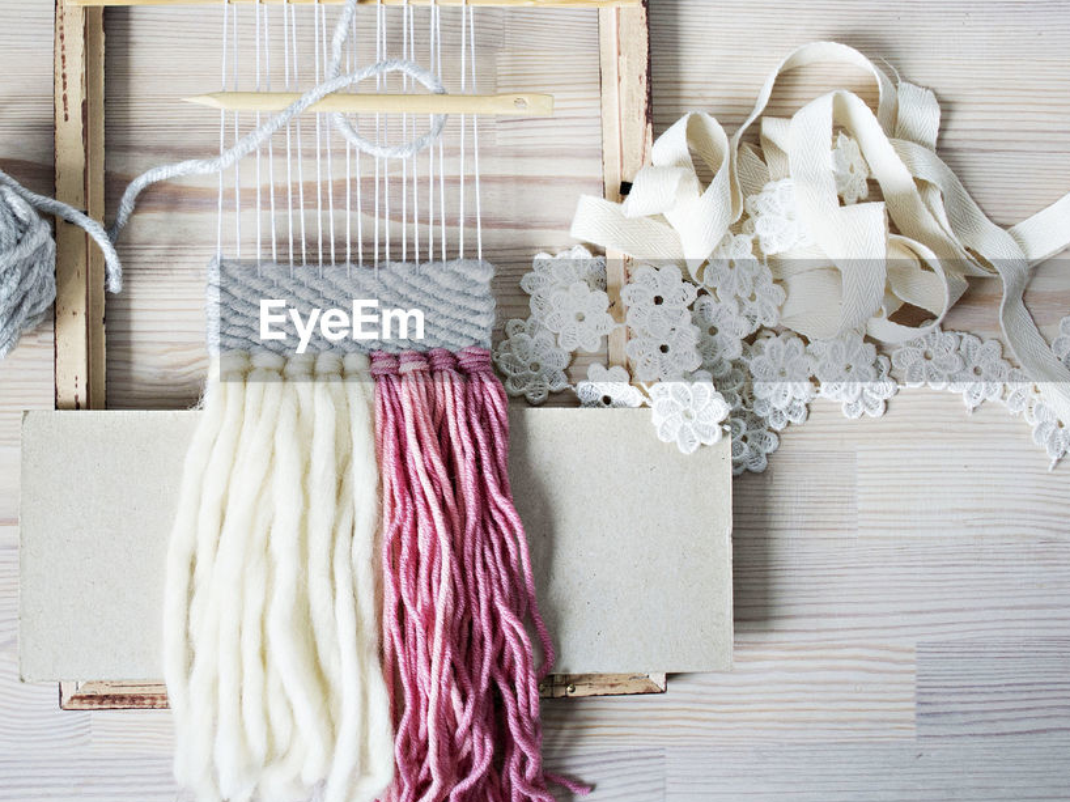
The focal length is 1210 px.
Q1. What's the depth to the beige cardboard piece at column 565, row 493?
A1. That's 52.6 cm.

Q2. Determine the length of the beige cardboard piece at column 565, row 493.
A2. About 30.6 cm, I think.

